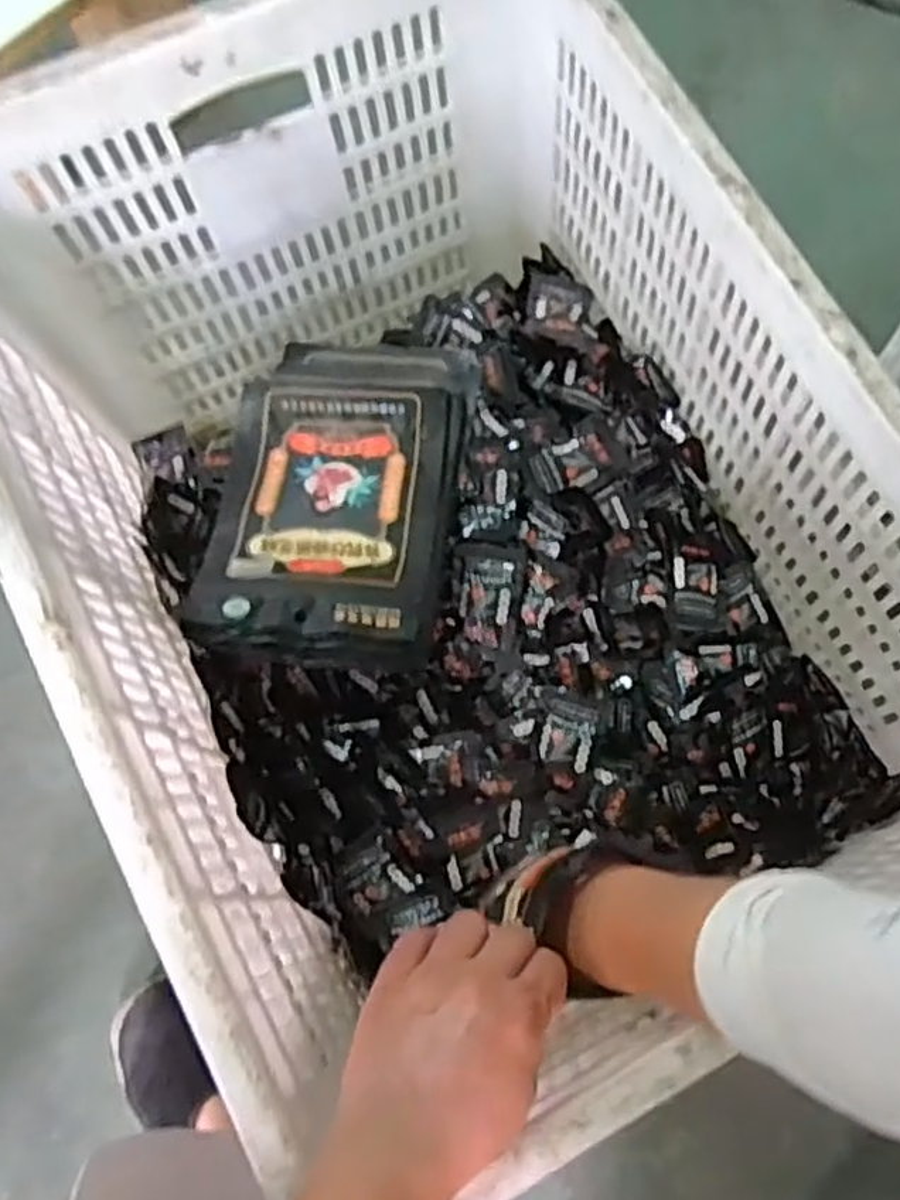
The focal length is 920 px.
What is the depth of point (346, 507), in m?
0.559
